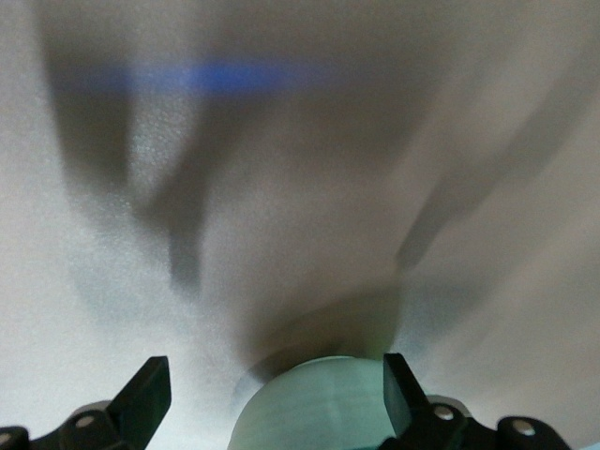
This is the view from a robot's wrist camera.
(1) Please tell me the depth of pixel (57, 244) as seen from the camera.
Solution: 12.9cm
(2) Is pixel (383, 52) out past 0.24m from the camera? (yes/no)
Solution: no
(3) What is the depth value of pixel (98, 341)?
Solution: 17.5cm
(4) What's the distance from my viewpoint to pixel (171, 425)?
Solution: 26.3cm
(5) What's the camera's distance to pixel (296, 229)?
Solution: 14.0cm
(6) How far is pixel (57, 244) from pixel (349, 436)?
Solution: 14.2cm
